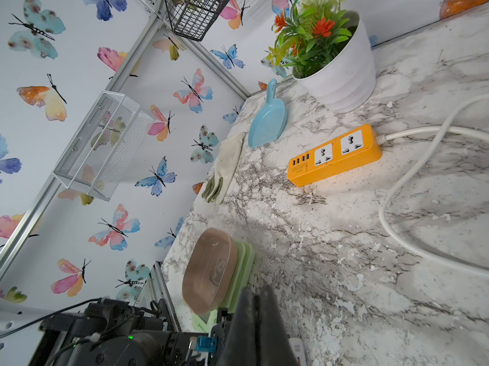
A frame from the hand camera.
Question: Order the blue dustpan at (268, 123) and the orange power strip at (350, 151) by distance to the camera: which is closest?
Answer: the orange power strip

